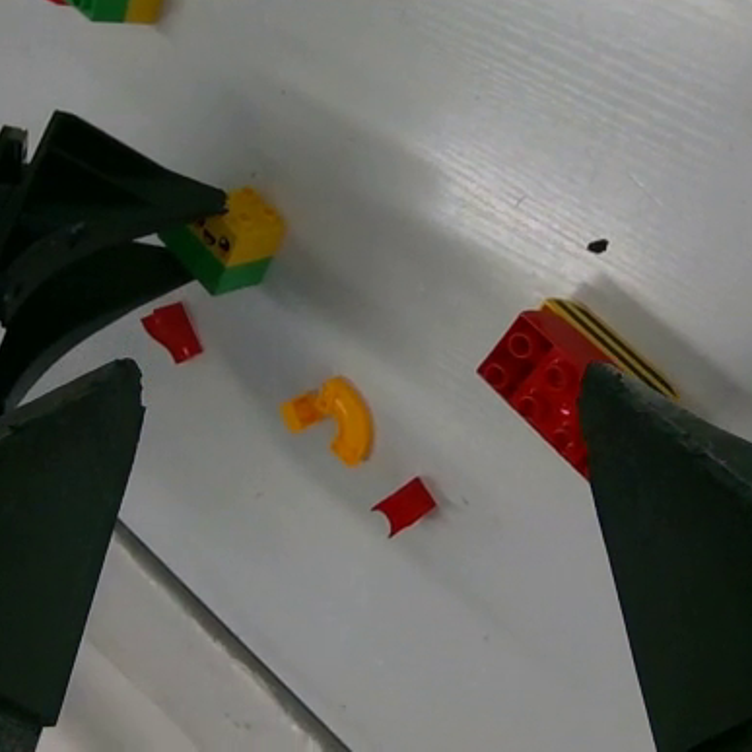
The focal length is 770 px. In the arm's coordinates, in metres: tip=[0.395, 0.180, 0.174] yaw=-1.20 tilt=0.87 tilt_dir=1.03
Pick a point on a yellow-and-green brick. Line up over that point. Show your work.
Yellow-and-green brick: at (226, 238)
Spot straight below the gripper: (635, 251)
Offset right in the image ≈ -0.179 m
Offset up in the image ≈ -0.009 m
Image right, in the arm's axes = (cos(yaw), sin(yaw)) = (cos(-1.20), sin(-1.20)) = (0.362, -0.932)
Image up, in the arm's axes = (-sin(yaw), cos(yaw)) = (0.932, 0.362)
Move = offset right × image right + offset up × image up = -0.179 × (0.362, -0.932) + (-0.009) × (0.932, 0.362) = (-0.073, 0.164) m
Target = tip + move = (0.395, 0.180) + (-0.073, 0.164) = (0.322, 0.344) m
Length of the move = √((-0.073)² + 0.164²) = 0.180 m
Lined up already (within 0.02 m)? 0.180 ≥ 0.02, so no
